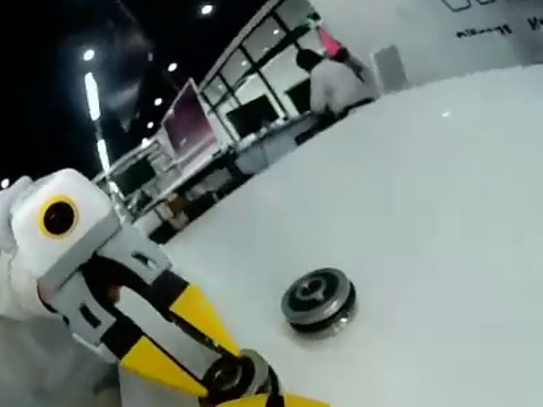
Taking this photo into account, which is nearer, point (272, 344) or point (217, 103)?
point (272, 344)

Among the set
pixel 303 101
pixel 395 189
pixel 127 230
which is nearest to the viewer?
pixel 127 230

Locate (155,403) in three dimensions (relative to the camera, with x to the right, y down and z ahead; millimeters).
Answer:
(-83, 135, 145)

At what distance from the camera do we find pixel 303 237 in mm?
266

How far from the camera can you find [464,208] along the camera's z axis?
0.170m

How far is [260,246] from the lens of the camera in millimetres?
299

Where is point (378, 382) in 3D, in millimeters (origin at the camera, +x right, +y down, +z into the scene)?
(47, 75, 95)

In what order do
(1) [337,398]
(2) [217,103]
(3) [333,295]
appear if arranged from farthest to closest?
(2) [217,103], (3) [333,295], (1) [337,398]

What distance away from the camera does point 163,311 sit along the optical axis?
141 millimetres

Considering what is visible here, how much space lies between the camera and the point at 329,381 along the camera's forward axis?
0.109 metres

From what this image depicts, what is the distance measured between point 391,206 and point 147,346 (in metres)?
0.214

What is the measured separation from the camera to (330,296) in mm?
137

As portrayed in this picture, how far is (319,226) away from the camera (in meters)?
0.268

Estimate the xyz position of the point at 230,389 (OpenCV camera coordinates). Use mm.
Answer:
(-19, 85, 107)

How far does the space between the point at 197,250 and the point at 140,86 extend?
1.866 ft

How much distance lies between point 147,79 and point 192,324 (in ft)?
2.418

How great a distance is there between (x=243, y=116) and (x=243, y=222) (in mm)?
2633

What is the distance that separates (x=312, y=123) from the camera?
2.249 m

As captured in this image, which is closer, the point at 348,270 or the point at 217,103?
the point at 348,270

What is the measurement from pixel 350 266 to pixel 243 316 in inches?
3.45

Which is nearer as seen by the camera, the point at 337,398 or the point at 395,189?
the point at 337,398

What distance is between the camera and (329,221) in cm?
26.6

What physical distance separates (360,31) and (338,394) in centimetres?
262.6
